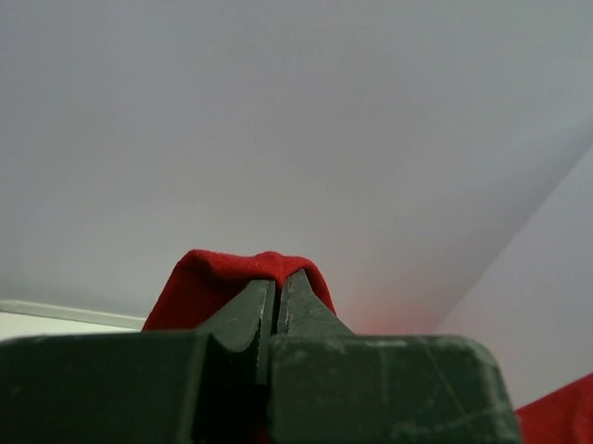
Query: the depth at the point at column 338, row 175?
[A] 1479 millimeters [B] 745 millimeters [C] 375 millimeters
Result: [B]
Query: Let me know the depth of the point at column 376, row 268.
[A] 1877 millimeters [B] 936 millimeters [C] 233 millimeters [D] 467 millimeters
Result: [B]
Query: Which has the larger distance to the camera, the point at column 369, row 86 or the point at column 132, row 247?
[A] the point at column 369, row 86 [B] the point at column 132, row 247
Result: [B]
